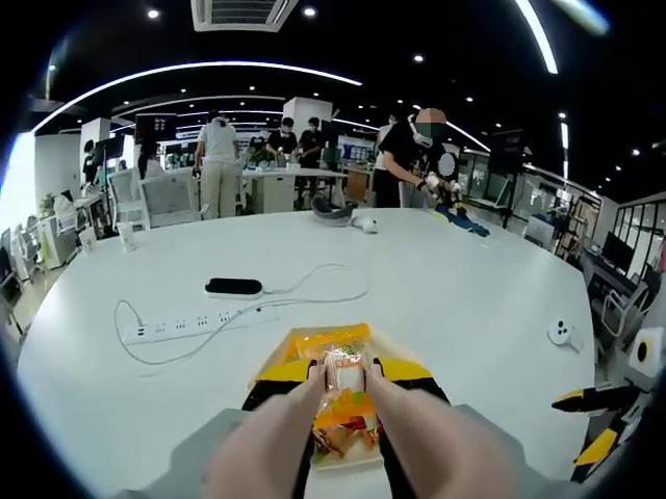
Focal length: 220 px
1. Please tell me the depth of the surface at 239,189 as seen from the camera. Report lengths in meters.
2.179 meters.
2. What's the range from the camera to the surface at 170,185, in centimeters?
118.6 centimeters.
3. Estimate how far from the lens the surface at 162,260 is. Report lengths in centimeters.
44.6 centimeters.
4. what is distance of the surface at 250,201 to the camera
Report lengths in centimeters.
290.3 centimeters.
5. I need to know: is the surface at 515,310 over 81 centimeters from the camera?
No.
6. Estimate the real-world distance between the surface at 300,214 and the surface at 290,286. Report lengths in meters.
0.531 meters.
